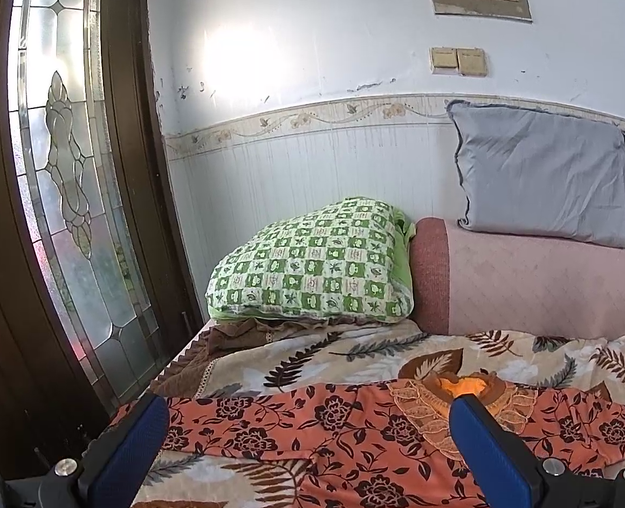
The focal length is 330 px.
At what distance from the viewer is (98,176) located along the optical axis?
2.865 ft

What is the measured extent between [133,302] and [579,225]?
1.42 meters

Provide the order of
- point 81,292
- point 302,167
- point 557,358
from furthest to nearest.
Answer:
point 302,167, point 81,292, point 557,358

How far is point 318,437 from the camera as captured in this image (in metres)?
0.47

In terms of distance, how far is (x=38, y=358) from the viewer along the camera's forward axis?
627 millimetres

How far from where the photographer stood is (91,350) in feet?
2.71

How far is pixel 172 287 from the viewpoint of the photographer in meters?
1.20

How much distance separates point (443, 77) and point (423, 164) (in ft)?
0.97

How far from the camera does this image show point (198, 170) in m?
1.22

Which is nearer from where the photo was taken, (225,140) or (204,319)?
(225,140)

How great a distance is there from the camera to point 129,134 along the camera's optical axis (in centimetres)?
98.4

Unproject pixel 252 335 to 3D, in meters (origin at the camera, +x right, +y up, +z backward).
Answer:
(-0.135, -0.181, -0.720)

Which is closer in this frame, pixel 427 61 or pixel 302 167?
pixel 427 61

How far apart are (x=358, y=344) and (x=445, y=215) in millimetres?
537

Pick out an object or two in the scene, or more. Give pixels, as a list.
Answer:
- leaded glass panel [61,146]

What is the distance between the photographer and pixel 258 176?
115.5 centimetres

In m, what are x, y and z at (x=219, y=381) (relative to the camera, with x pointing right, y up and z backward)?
(-0.193, -0.257, -0.626)

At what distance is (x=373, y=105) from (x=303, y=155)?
0.944ft
